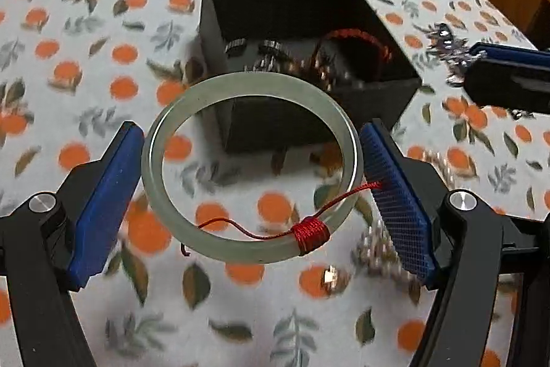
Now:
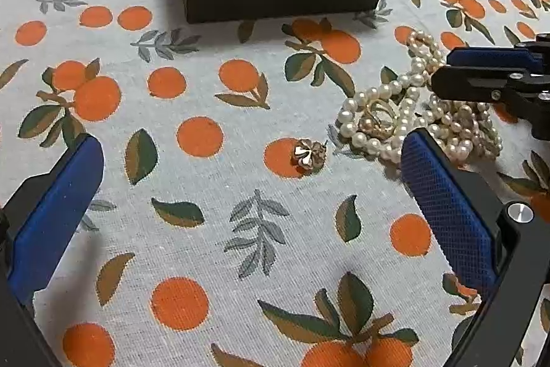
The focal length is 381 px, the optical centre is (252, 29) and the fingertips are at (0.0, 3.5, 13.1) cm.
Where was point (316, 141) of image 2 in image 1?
[342, 268]
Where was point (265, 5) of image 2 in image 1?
[296, 138]
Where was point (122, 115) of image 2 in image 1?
[175, 248]
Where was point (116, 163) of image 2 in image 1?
[175, 292]
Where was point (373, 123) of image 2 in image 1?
[387, 248]
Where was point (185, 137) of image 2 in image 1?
[232, 268]
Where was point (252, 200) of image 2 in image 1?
[291, 318]
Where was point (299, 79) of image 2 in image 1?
[325, 209]
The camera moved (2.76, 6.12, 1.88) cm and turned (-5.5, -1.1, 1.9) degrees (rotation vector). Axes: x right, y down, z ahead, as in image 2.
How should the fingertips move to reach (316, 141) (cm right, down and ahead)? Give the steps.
Match in image 1: (342, 268)
Lens distortion: too large to triangulate
Estimated depth ≈ 17.3 cm
Right of the camera ≈ 3.0 cm
Down from the camera ≈ 5.3 cm
Offset = (right, down, depth) - fingertips = (3.0, 5.3, 17.3) - (0.0, 3.5, 13.1) = (3.0, 1.8, 4.2) cm
Between the fingers? no
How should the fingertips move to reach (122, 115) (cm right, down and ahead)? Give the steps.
Match in image 1: (175, 248)
Lens distortion: too large to triangulate
Estimated depth ≈ 17.1 cm
Right of the camera ≈ -6.2 cm
Down from the camera ≈ 4.1 cm
Offset = (right, down, depth) - fingertips = (-6.2, 4.1, 17.1) - (0.0, 3.5, 13.1) = (-6.2, 0.6, 4.0) cm
Between the fingers? no
